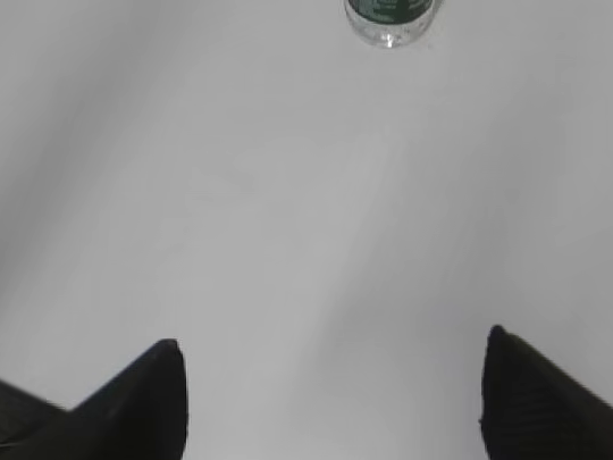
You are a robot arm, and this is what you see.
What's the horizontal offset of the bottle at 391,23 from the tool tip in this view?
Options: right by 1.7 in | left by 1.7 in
right by 1.7 in

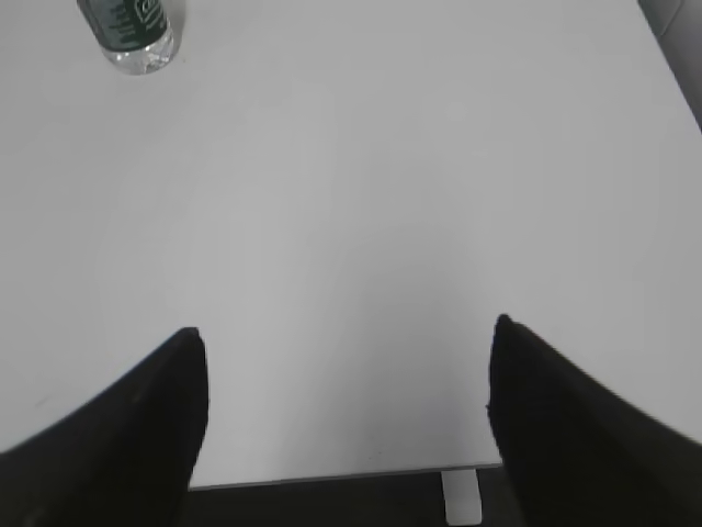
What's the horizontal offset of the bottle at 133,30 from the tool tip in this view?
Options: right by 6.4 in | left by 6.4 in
left by 6.4 in

